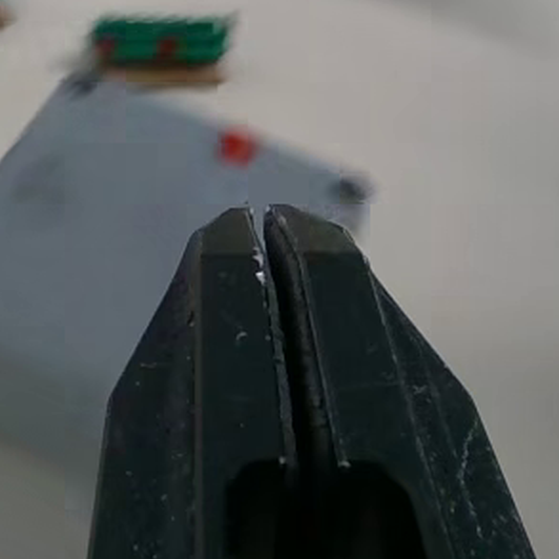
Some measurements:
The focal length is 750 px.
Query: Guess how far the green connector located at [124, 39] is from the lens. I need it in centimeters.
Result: approximately 25.1cm
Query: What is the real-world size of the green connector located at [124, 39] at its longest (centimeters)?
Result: approximately 4.5cm
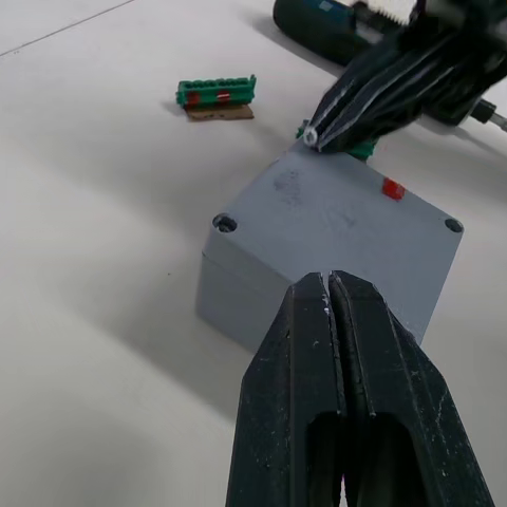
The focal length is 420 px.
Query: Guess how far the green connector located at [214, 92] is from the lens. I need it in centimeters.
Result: approximately 24.8cm
